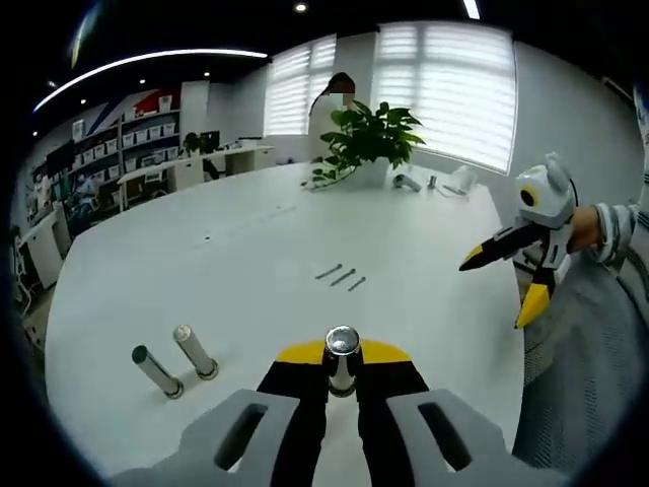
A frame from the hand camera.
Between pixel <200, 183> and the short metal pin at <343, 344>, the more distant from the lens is pixel <200, 183>.
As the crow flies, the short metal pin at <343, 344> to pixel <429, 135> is 8.3ft.
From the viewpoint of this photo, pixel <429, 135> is 6.6ft away.
